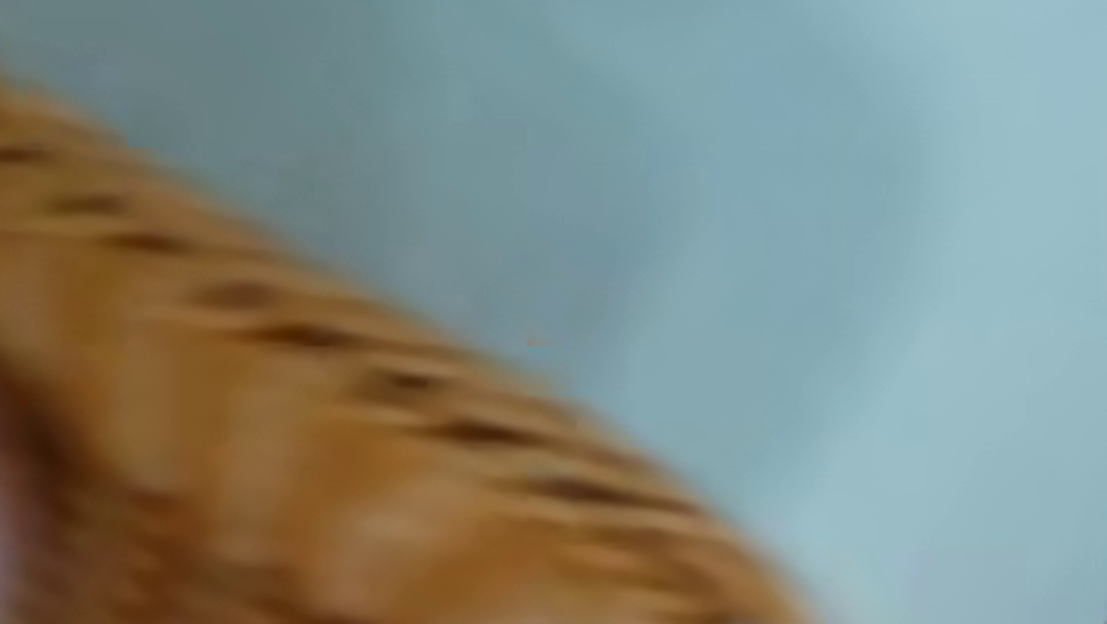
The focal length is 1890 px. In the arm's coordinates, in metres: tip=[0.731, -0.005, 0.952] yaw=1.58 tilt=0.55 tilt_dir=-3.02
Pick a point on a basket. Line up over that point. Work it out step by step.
Basket: at (360, 594)
Where the gripper would land: (386, 469)
Gap right in the picture ≈ -0.005 m
Gap up in the picture ≈ -0.023 m
Picture right, in the arm's axes = (cos(yaw), sin(yaw)) = (cos(1.58), sin(1.58)) = (-0.009, 1.000)
Picture up, in the arm's axes = (-sin(yaw), cos(yaw)) = (-1.000, -0.009)
Move = gap right × picture right + gap up × picture up = -0.005 × (-0.009, 1.000) + (-0.023) × (-1.000, -0.009) = (0.023, -0.005) m
Goal = tip + move = (0.731, -0.005) + (0.023, -0.005) = (0.754, -0.010) m
Distance to move = √(0.023² + (-0.005)²) = 0.024 m
Lined up already (within 0.02 m)? 0.024 ≥ 0.02, so no
